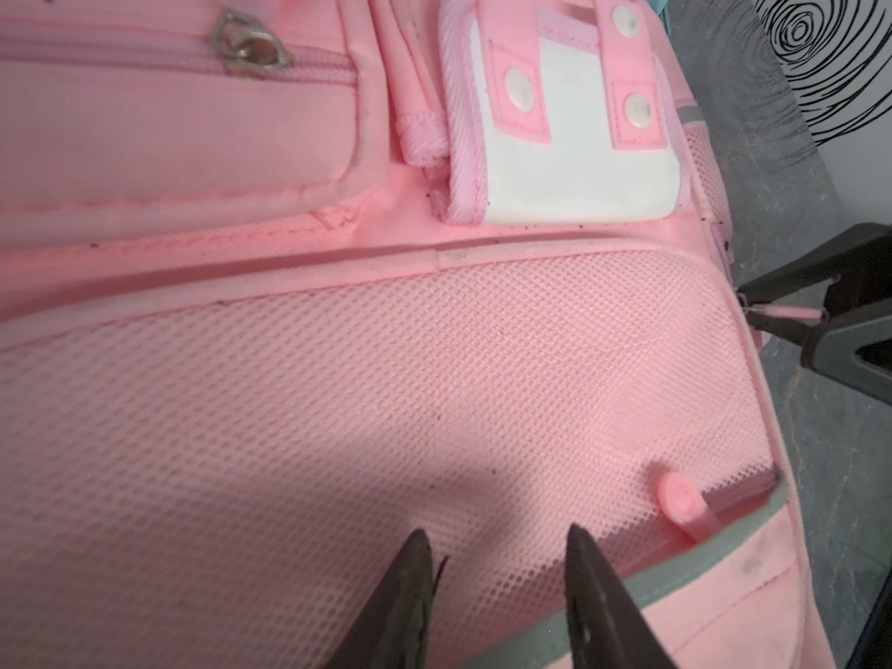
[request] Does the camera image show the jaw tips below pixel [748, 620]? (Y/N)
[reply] N.
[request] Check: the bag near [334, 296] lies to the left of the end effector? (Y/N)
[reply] Y.
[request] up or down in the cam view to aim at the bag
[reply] Up.
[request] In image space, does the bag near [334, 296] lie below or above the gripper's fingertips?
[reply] Above.
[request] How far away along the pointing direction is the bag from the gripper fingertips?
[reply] Roughly 0.027 m.
